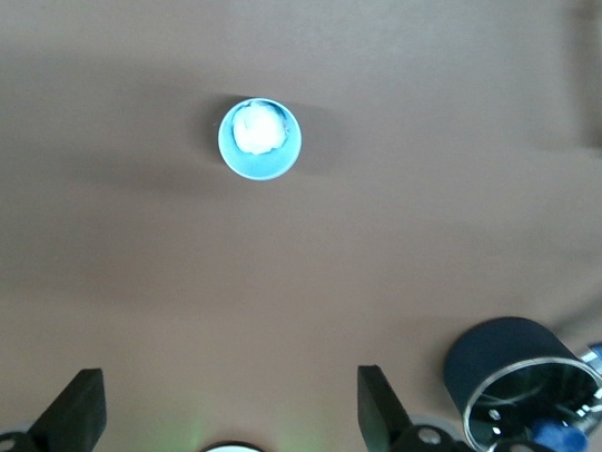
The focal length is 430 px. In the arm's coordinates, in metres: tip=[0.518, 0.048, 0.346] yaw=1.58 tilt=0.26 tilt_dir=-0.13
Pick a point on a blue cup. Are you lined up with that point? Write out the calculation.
Blue cup: at (266, 166)
Where the gripper would land: (257, 166)
Error right in the image ~ 0.009 m
Error up in the image ~ 0.000 m
Image right, in the arm's axes = (cos(yaw), sin(yaw)) = (cos(1.58), sin(1.58)) = (-0.009, 1.000)
Image up, in the arm's axes = (-sin(yaw), cos(yaw)) = (-1.000, -0.009)
Move = error right * image right + error up * image up = 0.009 * (-0.009, 1.000) + 0.000 * (-1.000, -0.009) = (0.000, 0.009) m
New position = tip + move = (0.518, 0.048) + (0.000, 0.009) = (0.518, 0.057) m
Length of the move = sqrt(0.000**2 + 0.009**2) = 0.009 m
Lined up (within 0.02 m)? 0.009 < 0.02, so yes
